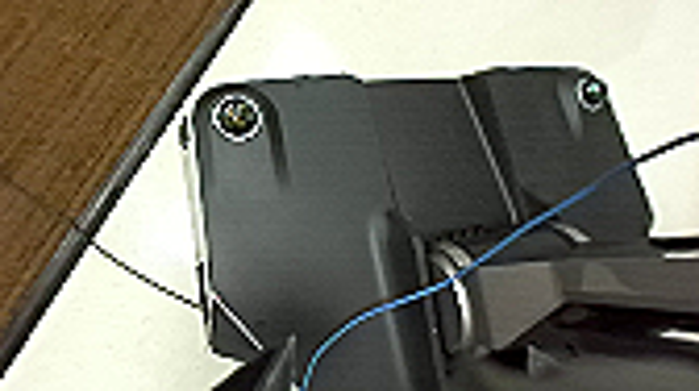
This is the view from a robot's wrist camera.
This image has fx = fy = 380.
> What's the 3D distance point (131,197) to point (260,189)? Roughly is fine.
approx 39 centimetres
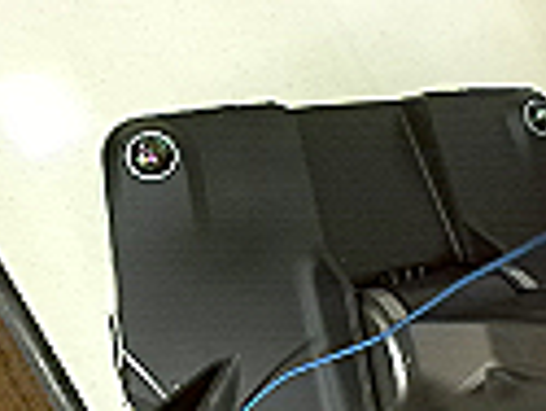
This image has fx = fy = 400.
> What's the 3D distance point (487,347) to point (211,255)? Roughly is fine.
approx 26 centimetres
